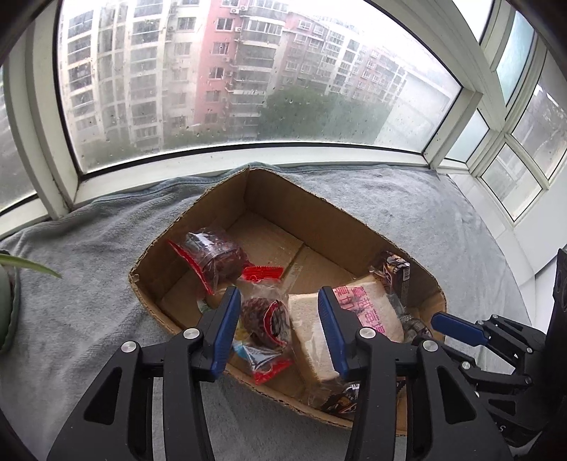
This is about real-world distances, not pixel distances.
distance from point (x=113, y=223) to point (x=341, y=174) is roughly 0.36 metres
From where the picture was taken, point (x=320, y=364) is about 0.14 metres away.
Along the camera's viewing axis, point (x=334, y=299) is 0.10 metres out.
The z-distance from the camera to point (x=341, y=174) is 0.36 metres.
